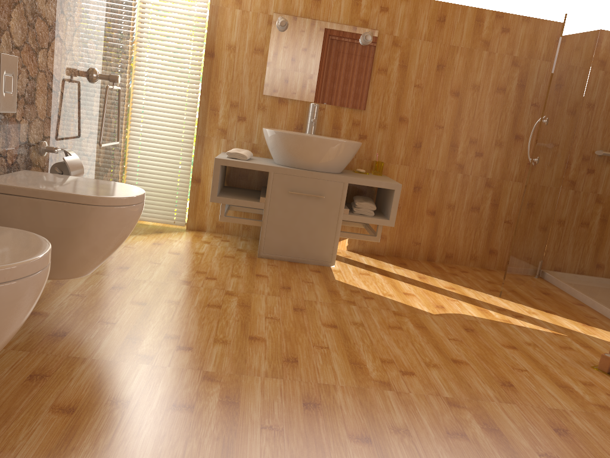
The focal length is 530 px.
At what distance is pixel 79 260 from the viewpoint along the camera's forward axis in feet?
6.14

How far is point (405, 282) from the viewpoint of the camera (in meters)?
3.20

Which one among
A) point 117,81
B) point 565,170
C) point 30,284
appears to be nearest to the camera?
point 30,284

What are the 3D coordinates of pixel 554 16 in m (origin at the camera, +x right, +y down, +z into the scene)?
(1.74, -1.48, 3.67)

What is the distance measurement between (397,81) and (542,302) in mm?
1694

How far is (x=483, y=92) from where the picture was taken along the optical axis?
11.9ft

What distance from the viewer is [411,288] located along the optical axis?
3085 mm

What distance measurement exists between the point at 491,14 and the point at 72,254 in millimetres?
3042

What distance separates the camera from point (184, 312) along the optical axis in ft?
7.36

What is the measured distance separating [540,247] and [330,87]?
1824 mm

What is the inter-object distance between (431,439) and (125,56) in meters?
2.80

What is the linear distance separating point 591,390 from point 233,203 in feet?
6.77

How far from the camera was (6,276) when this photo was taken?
102 cm

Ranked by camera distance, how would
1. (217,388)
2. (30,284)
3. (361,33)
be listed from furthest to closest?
(361,33)
(217,388)
(30,284)

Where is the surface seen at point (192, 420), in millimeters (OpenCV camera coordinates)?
(-316, 539, 1488)

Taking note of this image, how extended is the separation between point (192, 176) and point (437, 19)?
1.94 metres

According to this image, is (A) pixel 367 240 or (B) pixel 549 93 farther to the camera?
(A) pixel 367 240

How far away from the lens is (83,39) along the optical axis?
2.53 metres

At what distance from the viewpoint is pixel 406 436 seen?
1.57 m

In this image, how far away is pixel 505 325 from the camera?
2699 mm

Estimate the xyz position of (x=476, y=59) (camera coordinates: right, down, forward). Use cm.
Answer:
(116, -114, 356)

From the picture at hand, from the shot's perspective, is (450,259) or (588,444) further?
(450,259)

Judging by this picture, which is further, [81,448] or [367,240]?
[367,240]
